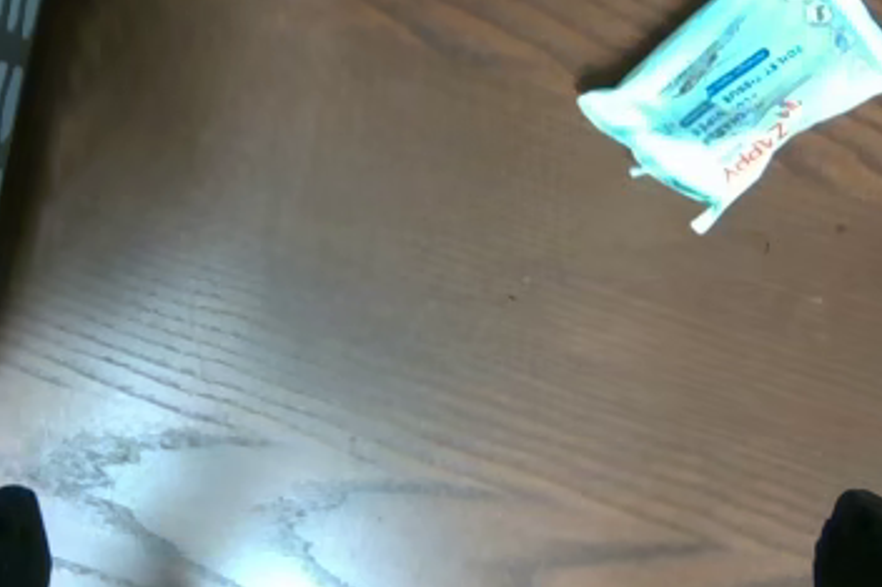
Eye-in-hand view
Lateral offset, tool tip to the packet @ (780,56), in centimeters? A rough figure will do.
15 centimeters to the right
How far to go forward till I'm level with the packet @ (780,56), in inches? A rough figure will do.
about 11 inches
